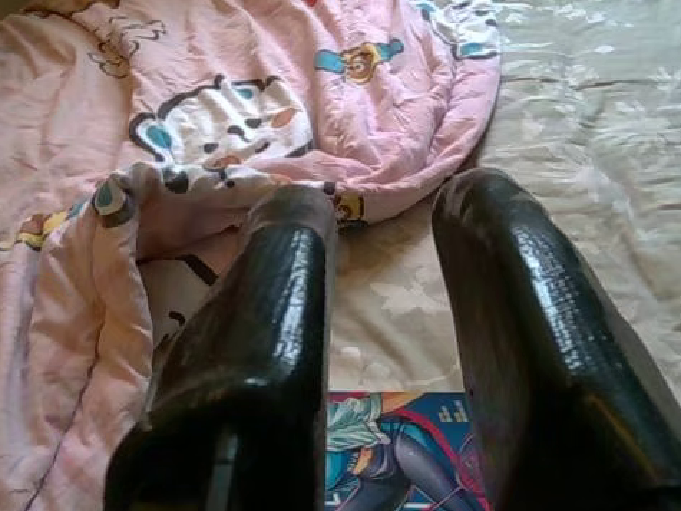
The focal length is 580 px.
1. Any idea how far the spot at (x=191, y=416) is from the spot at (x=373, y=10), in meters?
0.771 m
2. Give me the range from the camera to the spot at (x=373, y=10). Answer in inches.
29.9 in
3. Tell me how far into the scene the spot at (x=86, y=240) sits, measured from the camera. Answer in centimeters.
42.0 cm
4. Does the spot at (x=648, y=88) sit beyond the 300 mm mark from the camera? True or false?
True
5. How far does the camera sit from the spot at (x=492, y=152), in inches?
22.8 in
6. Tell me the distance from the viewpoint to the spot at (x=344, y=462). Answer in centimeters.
36.4 cm
